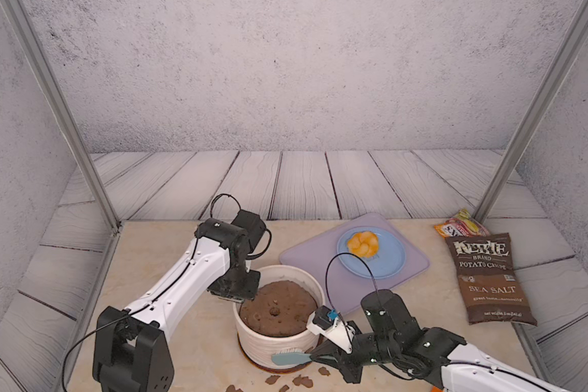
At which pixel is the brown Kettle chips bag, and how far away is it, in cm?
(482, 263), 107.3 cm
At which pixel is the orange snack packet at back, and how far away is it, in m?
(462, 224), 1.180 m
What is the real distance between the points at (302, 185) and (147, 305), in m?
0.75
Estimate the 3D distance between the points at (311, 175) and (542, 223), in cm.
61.0
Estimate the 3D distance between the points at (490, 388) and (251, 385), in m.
0.53
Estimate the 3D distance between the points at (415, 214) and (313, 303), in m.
0.57
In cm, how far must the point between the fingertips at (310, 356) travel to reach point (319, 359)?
2.2
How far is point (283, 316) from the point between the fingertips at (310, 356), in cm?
13.7
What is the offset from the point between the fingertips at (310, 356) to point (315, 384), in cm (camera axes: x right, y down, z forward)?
2.3, 10.0, 12.5
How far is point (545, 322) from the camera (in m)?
0.97
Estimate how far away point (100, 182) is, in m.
1.14
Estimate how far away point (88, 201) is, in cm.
113.6
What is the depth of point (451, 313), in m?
1.02
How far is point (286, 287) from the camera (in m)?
0.93
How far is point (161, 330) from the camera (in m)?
0.49
